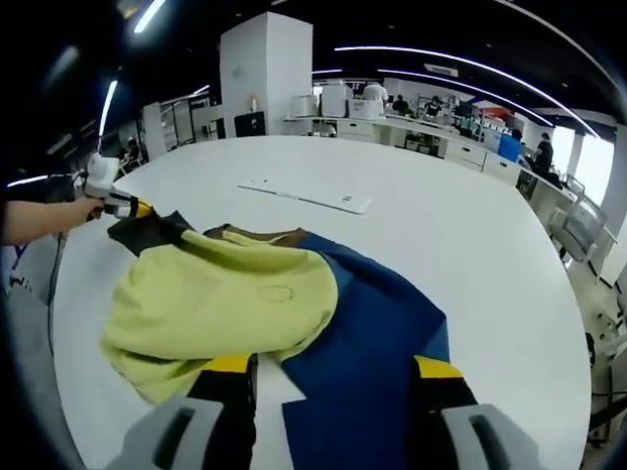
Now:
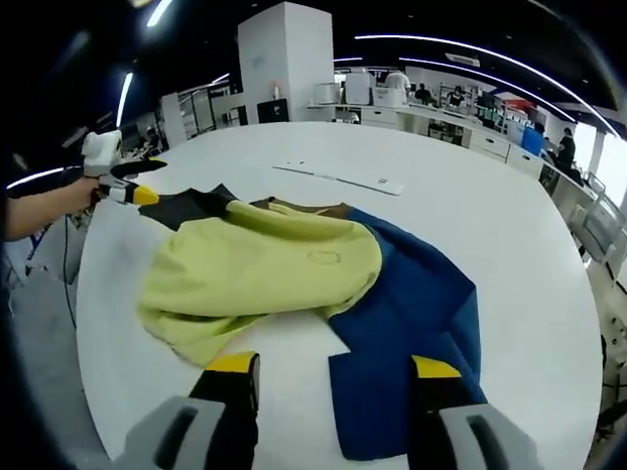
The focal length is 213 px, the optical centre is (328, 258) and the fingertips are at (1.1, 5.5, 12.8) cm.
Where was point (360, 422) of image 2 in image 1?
out of view
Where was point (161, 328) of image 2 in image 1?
[123, 366]
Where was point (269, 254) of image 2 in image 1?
[223, 289]
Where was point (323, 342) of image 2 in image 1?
[276, 389]
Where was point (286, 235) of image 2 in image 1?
[240, 267]
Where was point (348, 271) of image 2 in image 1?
[301, 309]
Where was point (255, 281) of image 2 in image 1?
[208, 320]
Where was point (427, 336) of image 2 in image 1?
[393, 373]
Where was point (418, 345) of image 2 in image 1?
[385, 383]
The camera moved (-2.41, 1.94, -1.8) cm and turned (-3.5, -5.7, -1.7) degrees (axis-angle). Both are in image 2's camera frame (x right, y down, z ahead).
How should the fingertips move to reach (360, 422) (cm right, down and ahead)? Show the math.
In image 1: out of view, so can't triangulate
Estimated depth ≈ 11.5 cm
Right of the camera ≈ 2.2 cm
Down from the camera ≈ 11.4 cm
Offset = (right, down, depth) - fingertips = (2.2, 11.4, 11.5) - (1.1, 5.5, 12.8) = (1.1, 5.9, -1.3) cm
Would closing now pinch that exact spot? no
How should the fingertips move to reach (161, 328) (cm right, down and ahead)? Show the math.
In image 1: (123, 366)
Lens distortion: too large to triangulate
Estimated depth ≈ 16.4 cm
Right of the camera ≈ -17.5 cm
Down from the camera ≈ 7.3 cm
Offset = (right, down, depth) - fingertips = (-17.5, 7.3, 16.4) - (1.1, 5.5, 12.8) = (-18.6, 1.8, 3.6) cm
Would closing now pinch that exact spot? no
